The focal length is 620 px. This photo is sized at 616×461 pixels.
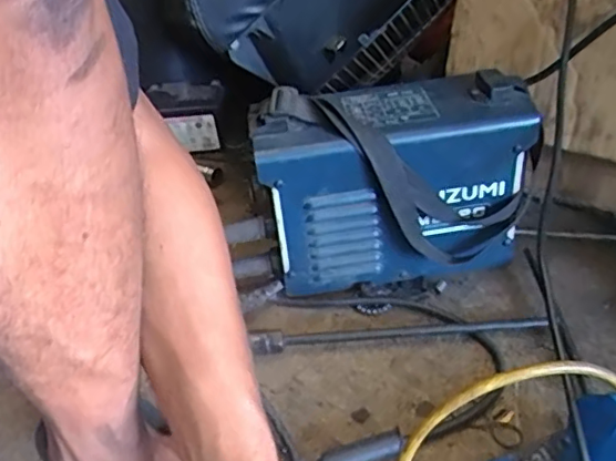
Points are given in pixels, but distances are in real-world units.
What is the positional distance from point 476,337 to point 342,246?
0.15 m

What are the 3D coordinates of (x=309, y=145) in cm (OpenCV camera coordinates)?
(0.1, -7.6, 55.5)

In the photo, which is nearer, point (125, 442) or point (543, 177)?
point (125, 442)

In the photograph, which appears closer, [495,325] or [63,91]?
[63,91]

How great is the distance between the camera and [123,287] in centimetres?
25.8

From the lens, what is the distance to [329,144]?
0.55 m

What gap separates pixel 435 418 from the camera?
393 millimetres

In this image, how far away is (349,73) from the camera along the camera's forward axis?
2.185 feet

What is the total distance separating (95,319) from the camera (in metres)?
0.26

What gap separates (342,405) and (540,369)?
203 millimetres

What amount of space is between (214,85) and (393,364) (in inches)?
20.85

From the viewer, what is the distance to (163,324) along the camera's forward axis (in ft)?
1.06

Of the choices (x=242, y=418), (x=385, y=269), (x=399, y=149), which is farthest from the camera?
(x=385, y=269)

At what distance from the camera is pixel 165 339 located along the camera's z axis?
32.3cm

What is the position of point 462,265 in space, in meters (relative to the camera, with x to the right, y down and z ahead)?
(0.157, 0.035, 0.627)

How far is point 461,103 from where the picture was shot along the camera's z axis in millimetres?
583

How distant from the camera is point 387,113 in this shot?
58.8 cm

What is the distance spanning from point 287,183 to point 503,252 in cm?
24.2

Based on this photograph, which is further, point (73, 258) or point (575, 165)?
point (575, 165)

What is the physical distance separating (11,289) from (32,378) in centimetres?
7.7

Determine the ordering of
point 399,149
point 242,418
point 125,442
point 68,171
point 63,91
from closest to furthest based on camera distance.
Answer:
point 63,91, point 68,171, point 242,418, point 125,442, point 399,149

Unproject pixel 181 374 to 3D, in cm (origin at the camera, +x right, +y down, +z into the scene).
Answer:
(-6.5, 7.4, 31.7)

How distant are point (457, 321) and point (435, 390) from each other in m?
0.08
